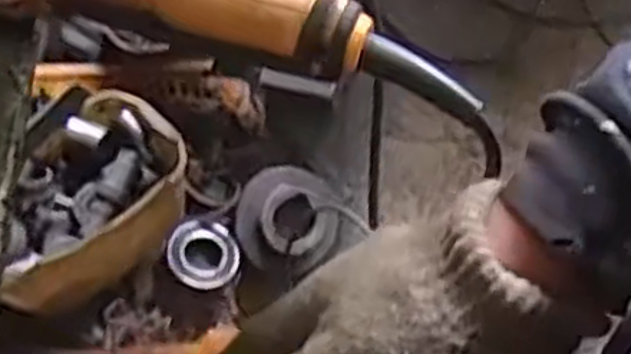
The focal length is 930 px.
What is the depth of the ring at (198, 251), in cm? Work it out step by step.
Edge pixels: (164, 255), (241, 255)
True size ≈ 9.6 cm
Size in pixels = 241 - 164 = 77 px
Depth = focal length * true size / size in pixels = 930 * 9.6 / 77 = 115.9 cm
